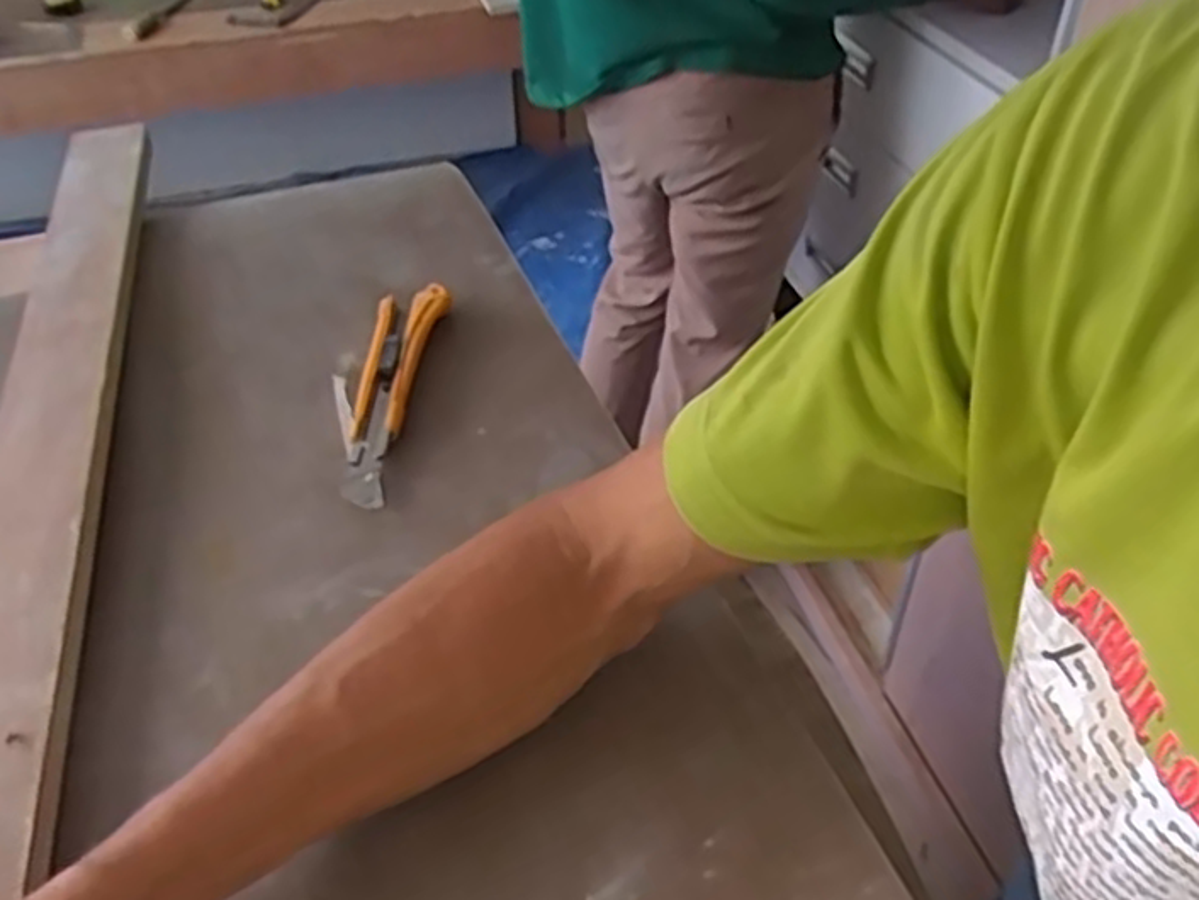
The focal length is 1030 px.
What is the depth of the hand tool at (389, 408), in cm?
57.8
